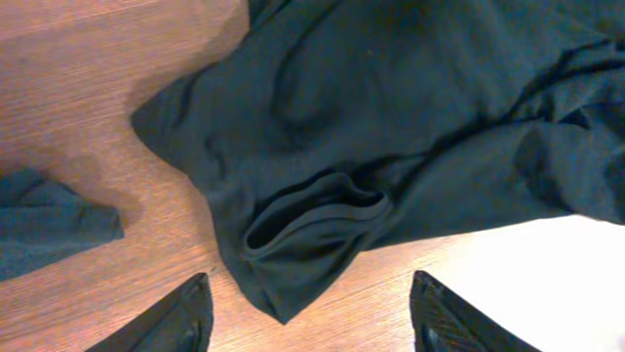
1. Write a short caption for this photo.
A crumpled dark garment lies on a wooden surface in front of a gripper.
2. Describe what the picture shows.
Dark blue-grey clothing is spread untidily over a wood-grain surface, with two black gripper fingertips at the bottom edge and a bright white area at the lower right.
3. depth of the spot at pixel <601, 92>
around 31.5 centimetres
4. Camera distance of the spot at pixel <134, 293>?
around 28.3 centimetres
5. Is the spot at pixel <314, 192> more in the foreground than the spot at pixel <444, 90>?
yep
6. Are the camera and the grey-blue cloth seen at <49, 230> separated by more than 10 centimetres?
yep
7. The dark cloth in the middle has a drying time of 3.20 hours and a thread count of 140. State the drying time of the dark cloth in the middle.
Its drying time is 3.20 hours.
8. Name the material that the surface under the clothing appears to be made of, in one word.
Wood
